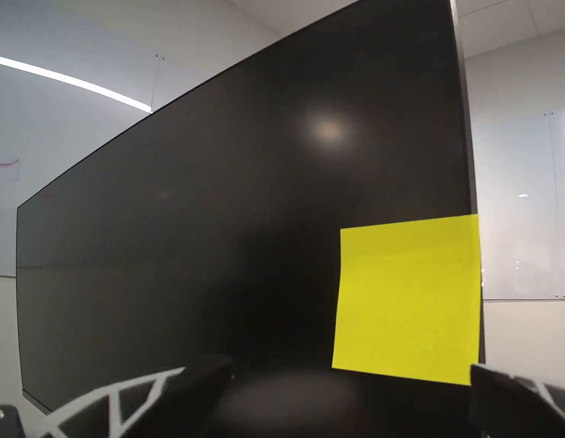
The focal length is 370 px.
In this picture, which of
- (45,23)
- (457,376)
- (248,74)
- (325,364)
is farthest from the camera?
(45,23)

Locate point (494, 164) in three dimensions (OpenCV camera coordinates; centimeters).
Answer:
(145.1, -41.6, 239.5)

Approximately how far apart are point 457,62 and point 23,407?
1.887 m

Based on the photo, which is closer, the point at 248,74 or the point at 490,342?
the point at 248,74

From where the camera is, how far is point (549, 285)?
1.953 metres

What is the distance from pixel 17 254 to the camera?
694mm

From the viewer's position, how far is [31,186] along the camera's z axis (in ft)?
5.187

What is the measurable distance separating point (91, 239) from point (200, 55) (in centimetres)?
211.8

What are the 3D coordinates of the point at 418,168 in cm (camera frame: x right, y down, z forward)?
(6.5, -2.6, 17.6)

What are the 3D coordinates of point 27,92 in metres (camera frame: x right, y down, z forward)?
(-1.105, -0.554, 1.602)

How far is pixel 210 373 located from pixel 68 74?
6.676 feet

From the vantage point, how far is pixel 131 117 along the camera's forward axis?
194.3 cm

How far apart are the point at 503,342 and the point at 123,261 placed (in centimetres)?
242.6

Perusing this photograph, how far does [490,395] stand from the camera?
0.084 metres

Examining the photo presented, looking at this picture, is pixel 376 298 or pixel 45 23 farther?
pixel 45 23

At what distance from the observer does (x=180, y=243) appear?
12.09 inches

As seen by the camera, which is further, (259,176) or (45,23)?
(45,23)

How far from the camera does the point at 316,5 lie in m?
2.443

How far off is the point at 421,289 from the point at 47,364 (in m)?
0.588

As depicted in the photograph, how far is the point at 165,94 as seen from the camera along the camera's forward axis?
2096mm

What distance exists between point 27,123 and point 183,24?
3.564 ft

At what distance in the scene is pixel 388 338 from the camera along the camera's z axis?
0.170 m

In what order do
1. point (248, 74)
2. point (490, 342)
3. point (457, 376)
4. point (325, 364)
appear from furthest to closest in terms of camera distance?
point (490, 342), point (248, 74), point (325, 364), point (457, 376)
